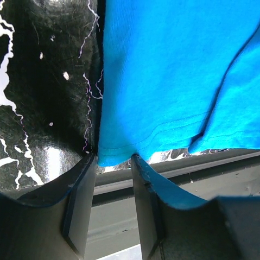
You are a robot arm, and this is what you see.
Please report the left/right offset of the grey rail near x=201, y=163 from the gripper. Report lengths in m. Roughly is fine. 0.10 right
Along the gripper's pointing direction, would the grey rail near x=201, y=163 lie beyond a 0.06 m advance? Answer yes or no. No
